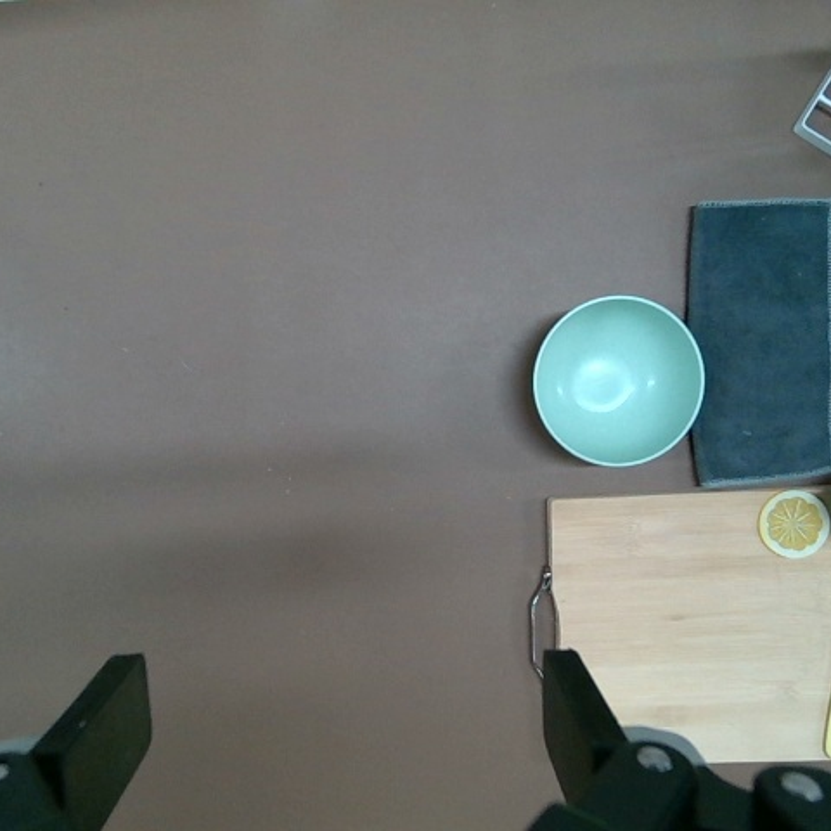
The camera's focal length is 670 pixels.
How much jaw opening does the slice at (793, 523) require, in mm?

Just about 60 millimeters.

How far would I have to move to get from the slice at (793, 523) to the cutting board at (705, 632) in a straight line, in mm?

My estimate is 118 millimeters.

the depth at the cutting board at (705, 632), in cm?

Somewhere near 56.9 centimeters.

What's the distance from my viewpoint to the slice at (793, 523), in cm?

About 56.0 centimeters from the camera.

